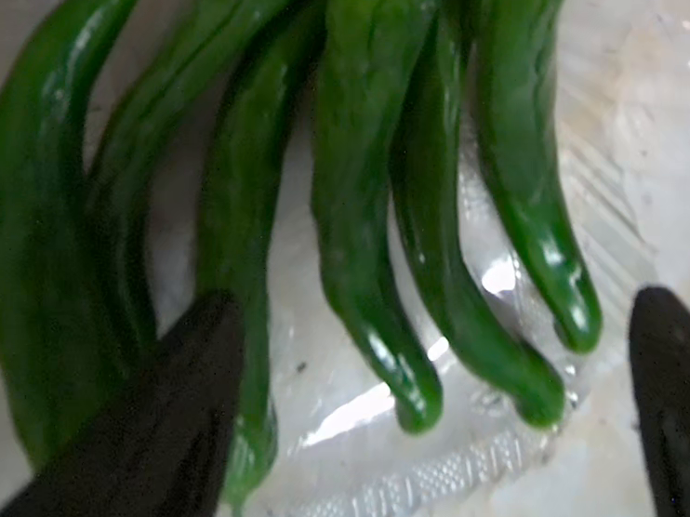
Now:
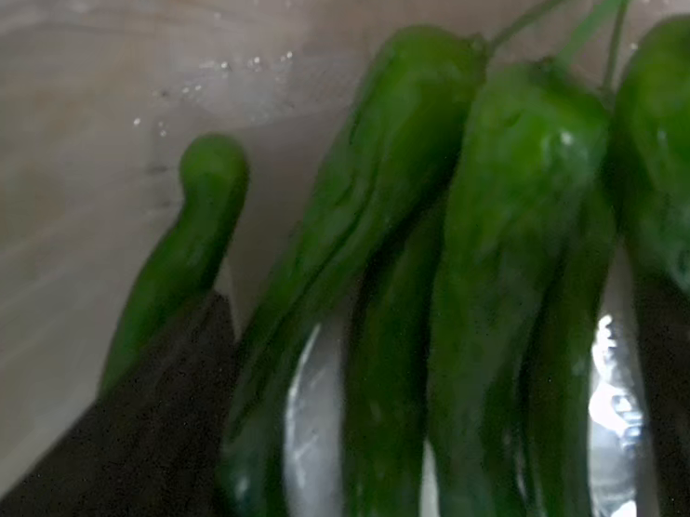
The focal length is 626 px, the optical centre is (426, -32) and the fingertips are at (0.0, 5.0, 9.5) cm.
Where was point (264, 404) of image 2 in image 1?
[131, 172]
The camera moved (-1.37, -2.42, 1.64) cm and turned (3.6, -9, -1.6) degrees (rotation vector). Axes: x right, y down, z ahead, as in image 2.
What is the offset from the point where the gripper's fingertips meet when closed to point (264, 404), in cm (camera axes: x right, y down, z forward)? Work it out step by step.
In image 1: (131, 172)
Lens distortion: small
With the camera's turn undone = (131, 172) rotated by (-3.6, 9, 1.6) degrees = (233, 196)
Shift in y = 196 - 404 = -208 px
Pixels from centre = 196 - (-32) = 228 px
Depth = (focal length * move down - pixels from centre * move ahead) / shift = (626 * (-2.42) - 228 * 1.64) / (-208) = (-1514.92 - 373.92) / (-208) = -1888.84 / (-208) = 9.1 cm
Right of the camera ~ -2.3 cm
Down from the camera ~ 5.9 cm
From the fingertips = (right, down, depth) - fingertips = (-2.3, 5.9, 9.1) - (0.0, 5.0, 9.5) = (-2.3, 0.9, -0.4) cm
Would the fingertips close on that exact spot? maybe
